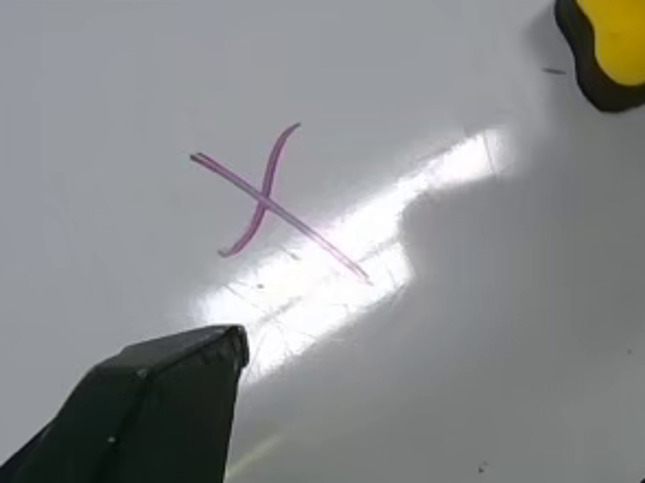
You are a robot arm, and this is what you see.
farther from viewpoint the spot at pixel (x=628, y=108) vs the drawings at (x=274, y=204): the spot at pixel (x=628, y=108)
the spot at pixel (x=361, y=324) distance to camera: 17.7 cm
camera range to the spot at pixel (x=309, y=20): 20.0 cm
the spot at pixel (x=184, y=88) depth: 18.6 cm
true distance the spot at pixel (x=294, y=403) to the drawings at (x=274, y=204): 4.1 cm
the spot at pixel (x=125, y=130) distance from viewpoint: 17.9 cm
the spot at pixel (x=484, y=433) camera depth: 17.5 cm
